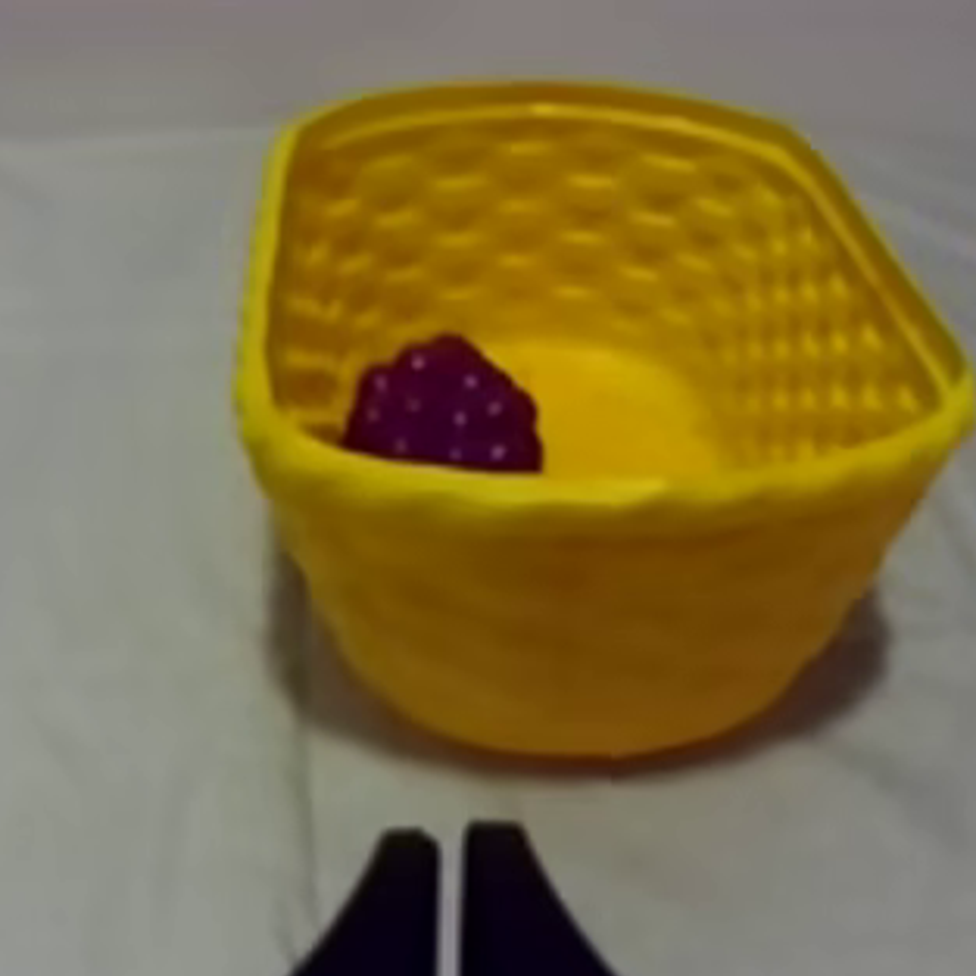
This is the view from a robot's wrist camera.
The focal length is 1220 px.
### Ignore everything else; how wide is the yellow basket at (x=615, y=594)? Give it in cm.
15.7

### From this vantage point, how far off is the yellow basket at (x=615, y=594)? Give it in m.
0.260

